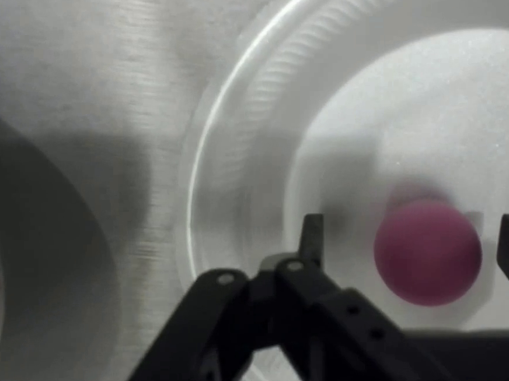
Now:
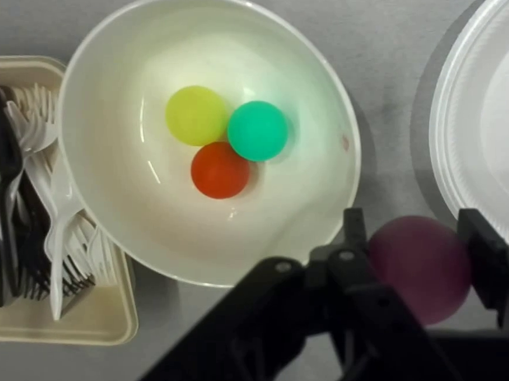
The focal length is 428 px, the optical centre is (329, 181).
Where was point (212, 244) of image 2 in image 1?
out of view
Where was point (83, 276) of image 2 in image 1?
out of view
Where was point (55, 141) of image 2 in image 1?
out of view
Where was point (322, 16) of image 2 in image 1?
out of view
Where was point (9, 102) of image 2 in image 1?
out of view
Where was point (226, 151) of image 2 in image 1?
out of view
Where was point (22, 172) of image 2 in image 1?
out of view
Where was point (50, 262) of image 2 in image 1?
out of view
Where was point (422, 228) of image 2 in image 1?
moved
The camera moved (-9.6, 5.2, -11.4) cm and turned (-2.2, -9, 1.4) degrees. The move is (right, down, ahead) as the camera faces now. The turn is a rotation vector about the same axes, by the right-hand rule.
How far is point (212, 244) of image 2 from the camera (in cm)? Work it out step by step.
In image 1: out of view, so can't triangulate
Depth by eye ≈ 29.4 cm
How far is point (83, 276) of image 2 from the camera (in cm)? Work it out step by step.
In image 1: out of view, so can't triangulate
Depth by eye ≈ 35.4 cm
